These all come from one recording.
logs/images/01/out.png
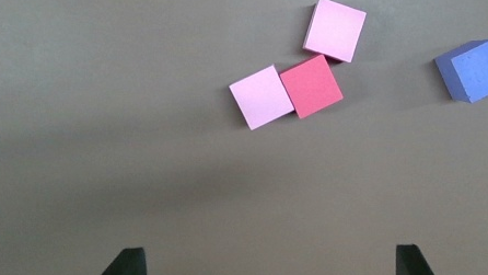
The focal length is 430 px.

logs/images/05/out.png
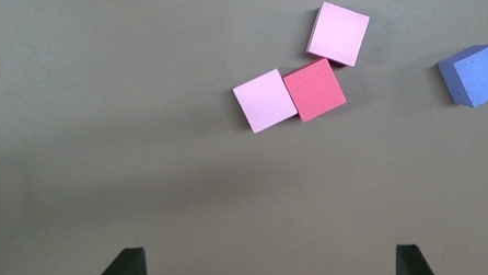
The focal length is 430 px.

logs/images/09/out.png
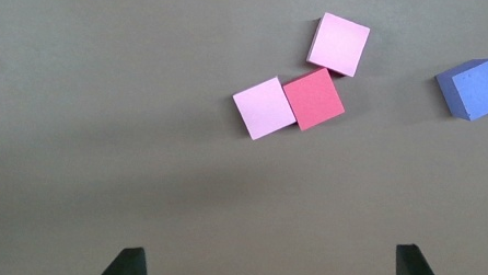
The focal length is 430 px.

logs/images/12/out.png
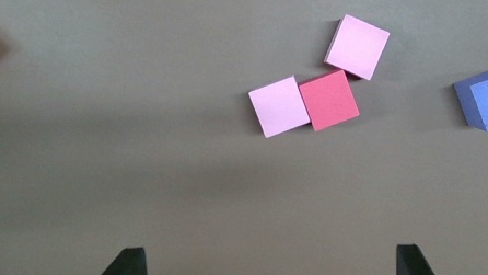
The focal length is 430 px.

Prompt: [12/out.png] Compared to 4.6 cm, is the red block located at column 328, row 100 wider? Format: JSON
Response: {"value": true}

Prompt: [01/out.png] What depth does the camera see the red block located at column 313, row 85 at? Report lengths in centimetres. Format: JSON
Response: {"value_cm": 51.1}

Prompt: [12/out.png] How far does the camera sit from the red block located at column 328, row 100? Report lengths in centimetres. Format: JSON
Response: {"value_cm": 51.8}

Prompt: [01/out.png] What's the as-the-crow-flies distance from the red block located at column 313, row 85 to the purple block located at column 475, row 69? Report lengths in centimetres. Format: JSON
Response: {"value_cm": 19.9}

